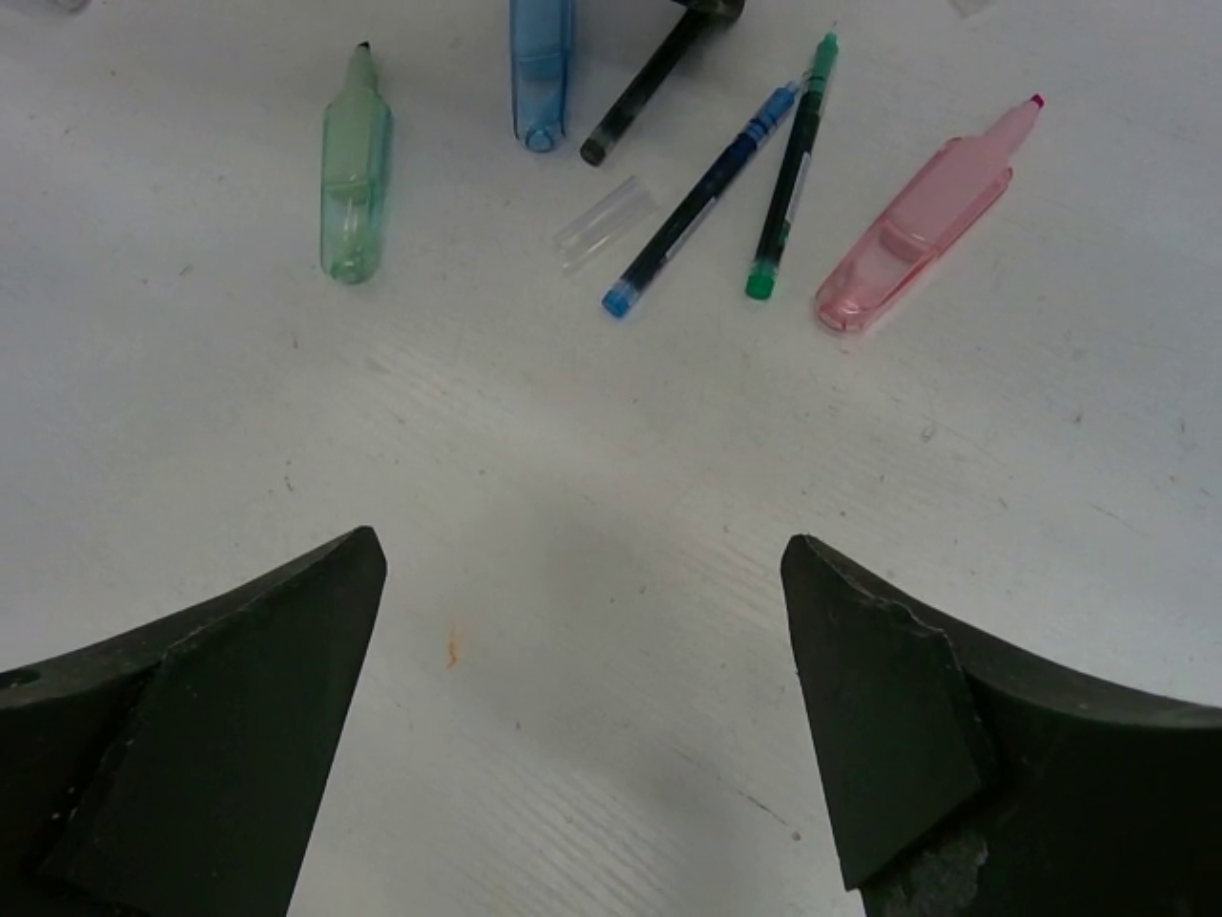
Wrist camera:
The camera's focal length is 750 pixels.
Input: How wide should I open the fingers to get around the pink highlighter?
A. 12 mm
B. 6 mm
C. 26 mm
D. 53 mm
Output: C
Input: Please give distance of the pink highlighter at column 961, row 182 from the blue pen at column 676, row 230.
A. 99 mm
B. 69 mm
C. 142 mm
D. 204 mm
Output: A
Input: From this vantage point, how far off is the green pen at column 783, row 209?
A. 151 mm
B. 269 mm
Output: B
